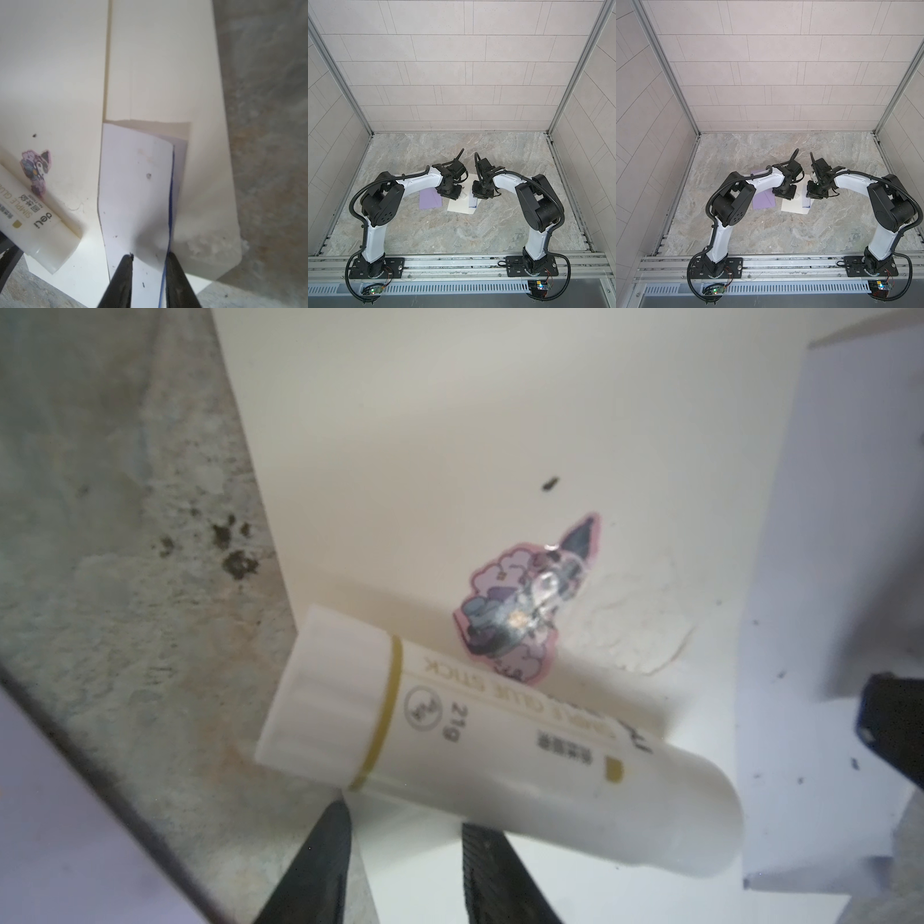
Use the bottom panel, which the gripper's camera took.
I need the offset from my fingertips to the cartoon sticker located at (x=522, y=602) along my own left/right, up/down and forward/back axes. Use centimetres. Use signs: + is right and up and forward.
+2.5, +5.1, +1.0
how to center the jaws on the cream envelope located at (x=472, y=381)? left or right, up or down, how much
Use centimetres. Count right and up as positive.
+1.2, +8.9
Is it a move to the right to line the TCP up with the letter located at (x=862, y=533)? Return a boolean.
true
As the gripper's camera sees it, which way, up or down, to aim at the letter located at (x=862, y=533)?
up
